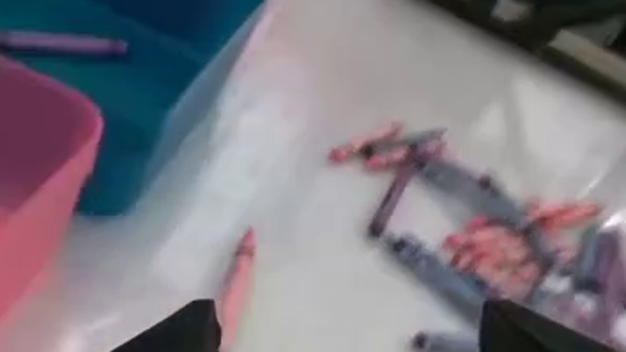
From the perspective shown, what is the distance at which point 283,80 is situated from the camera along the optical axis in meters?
0.439

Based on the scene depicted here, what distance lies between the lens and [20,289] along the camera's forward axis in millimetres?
207

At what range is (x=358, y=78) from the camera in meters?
0.492

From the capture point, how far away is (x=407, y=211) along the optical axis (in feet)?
1.234

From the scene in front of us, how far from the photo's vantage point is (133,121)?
0.754ft

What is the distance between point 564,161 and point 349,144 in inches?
9.96

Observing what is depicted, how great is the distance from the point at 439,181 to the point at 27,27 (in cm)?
28.7

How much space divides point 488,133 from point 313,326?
30.6cm

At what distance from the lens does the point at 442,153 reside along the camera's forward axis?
0.447 metres

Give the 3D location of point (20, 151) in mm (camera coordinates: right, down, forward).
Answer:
(-116, -10, 225)

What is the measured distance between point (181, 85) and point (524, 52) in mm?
508

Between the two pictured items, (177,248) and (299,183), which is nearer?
(177,248)

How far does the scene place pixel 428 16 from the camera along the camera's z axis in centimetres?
69.5

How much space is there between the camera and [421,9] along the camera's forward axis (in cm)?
70.8

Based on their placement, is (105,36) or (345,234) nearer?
(345,234)

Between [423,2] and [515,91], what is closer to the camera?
[515,91]

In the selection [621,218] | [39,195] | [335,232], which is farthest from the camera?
[621,218]

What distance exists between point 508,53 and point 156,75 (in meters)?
0.479

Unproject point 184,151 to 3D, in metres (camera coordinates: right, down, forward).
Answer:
(-0.074, -0.014, 0.331)

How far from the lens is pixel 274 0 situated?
0.542m

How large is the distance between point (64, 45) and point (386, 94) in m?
0.254

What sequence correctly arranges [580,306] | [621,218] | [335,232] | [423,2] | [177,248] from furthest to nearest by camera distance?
[423,2]
[621,218]
[580,306]
[335,232]
[177,248]

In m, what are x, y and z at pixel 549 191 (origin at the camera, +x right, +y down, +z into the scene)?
(0.194, 0.014, 0.477)
